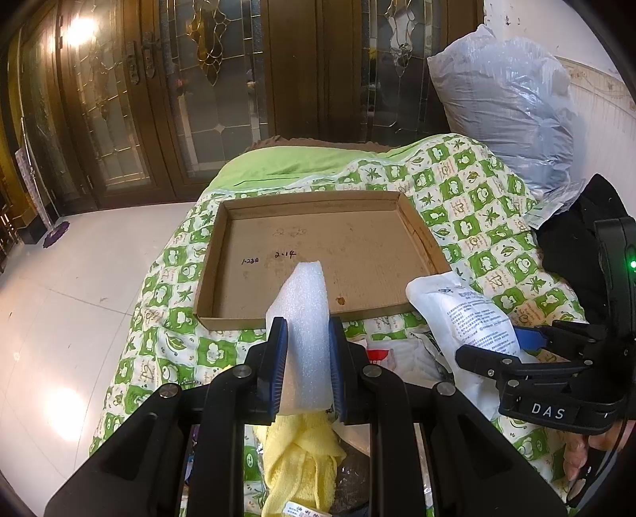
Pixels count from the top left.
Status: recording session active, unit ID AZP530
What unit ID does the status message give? The unit ID is AZP530.
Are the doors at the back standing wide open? No, the doors at the back are closed.
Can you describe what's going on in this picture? A black gripper holds a white foam piece in front of an open cardboard tray. The tray rests on a green and white patterned cloth, with a yellow cloth and plastic packaging nearby. Behind it are dark wooden doors with decorative glass, and the floor is pale and shiny.
Going by depth from the camera, is the cardboard tray at <223, 243> the nearer one relative to the point at <469, 318>? True or false? false
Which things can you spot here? Cardboard tray, white foam piece, yellow cloth, white packet, green and white patterned cloth, stuffed plastic bag, black gripper parts, glass-paned doors.
